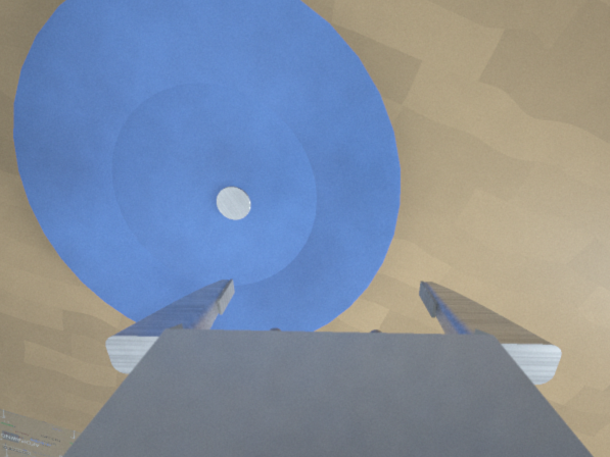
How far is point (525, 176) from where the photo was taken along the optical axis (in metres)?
0.167

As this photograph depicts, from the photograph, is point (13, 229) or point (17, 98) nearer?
point (17, 98)

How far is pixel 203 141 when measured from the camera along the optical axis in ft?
0.570

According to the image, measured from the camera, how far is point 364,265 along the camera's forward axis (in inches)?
7.27

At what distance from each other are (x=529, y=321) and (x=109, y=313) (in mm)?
345

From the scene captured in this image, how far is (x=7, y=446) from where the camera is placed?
1475 mm

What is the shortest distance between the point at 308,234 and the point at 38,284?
0.233 metres

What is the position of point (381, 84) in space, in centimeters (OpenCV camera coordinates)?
(4.5, -8.5, 15.6)

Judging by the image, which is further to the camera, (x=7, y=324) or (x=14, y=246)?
(x=7, y=324)

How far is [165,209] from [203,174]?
40 millimetres

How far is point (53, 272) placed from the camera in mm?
229

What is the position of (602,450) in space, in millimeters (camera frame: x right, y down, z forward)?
(284, 212, 251)

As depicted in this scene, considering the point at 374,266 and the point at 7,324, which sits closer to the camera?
the point at 374,266

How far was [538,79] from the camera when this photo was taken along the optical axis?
0.484 feet

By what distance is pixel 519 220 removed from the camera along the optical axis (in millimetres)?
178

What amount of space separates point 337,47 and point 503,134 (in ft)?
0.366

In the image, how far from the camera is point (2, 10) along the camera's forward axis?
16.1 cm
